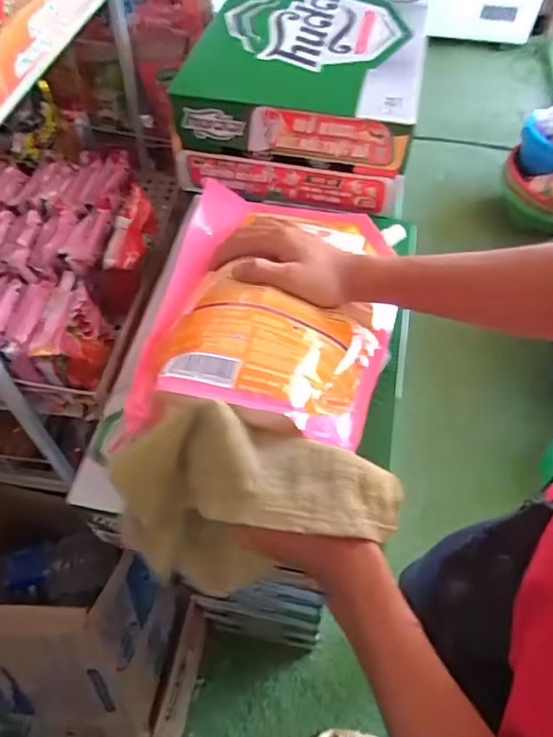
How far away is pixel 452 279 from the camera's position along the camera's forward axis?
18.98 inches

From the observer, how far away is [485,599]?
1.464 feet

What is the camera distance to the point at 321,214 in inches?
26.26

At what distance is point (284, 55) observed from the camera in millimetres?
651

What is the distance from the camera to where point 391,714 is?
1.171 ft

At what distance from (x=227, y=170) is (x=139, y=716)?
0.852m

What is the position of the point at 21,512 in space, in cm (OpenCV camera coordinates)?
(-37.7, 21.3, 82.5)

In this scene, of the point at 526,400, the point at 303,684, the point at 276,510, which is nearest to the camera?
the point at 276,510

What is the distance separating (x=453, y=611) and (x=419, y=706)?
0.345ft

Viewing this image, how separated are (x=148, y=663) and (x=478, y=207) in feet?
5.795

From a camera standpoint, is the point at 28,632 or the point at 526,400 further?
the point at 526,400

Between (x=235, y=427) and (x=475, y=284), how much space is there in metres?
0.252

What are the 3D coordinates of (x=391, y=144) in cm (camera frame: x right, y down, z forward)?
(12.3, -23.9, 59.5)

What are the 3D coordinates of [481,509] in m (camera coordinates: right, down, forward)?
(0.541, 0.374, 1.475)

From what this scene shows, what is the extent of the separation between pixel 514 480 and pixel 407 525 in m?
0.312

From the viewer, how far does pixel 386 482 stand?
400 millimetres

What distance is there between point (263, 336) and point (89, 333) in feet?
0.913

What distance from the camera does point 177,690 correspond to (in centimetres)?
100.3

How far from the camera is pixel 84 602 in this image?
0.829 m

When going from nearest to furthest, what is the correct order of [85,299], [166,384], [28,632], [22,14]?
[166,384] → [22,14] → [85,299] → [28,632]

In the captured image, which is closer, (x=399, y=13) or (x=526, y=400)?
(x=399, y=13)

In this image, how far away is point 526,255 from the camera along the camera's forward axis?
466mm
